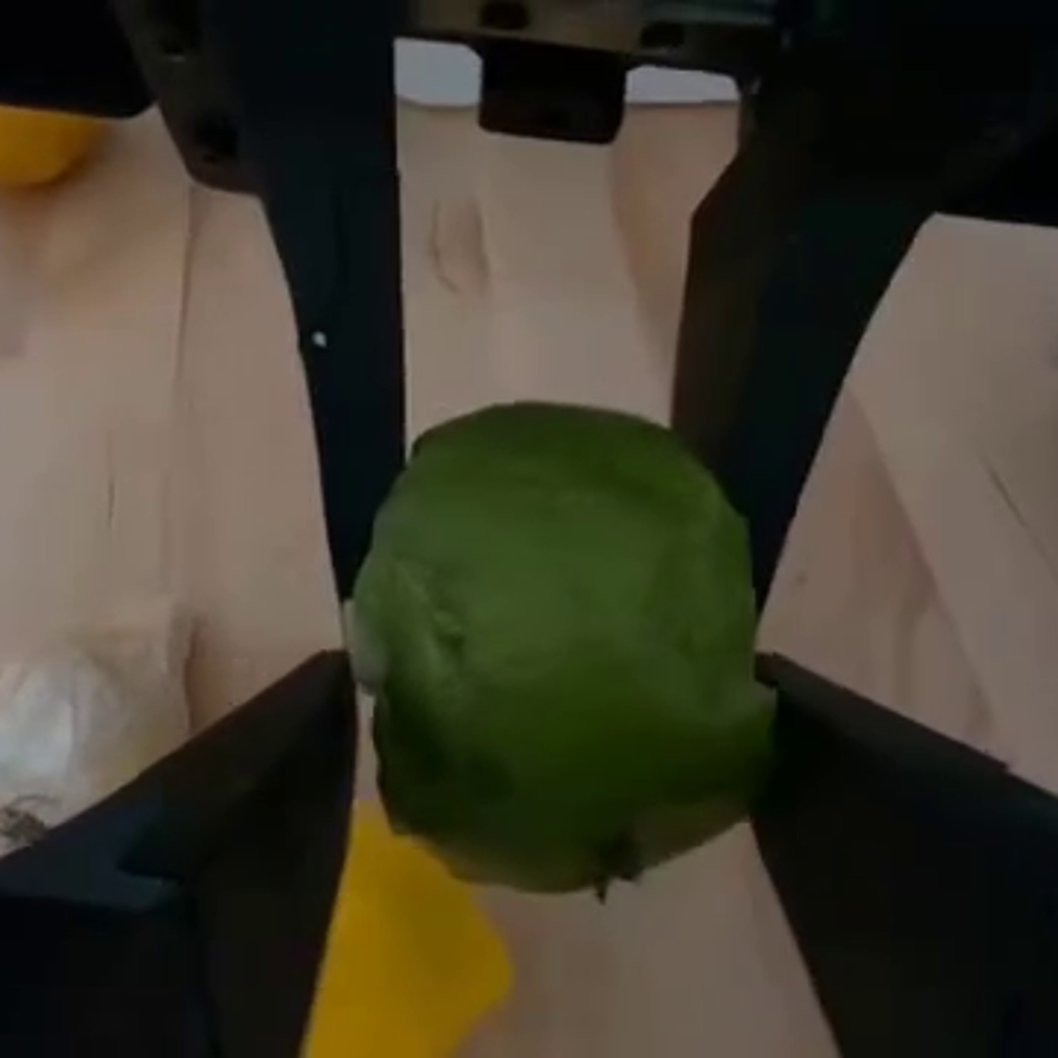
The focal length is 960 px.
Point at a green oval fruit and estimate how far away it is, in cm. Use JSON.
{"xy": [556, 598], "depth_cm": 8.5}
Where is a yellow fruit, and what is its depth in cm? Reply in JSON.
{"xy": [7, 145], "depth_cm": 29.1}
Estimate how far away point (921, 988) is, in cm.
7.1
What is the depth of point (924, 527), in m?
0.23
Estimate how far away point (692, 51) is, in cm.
11.7
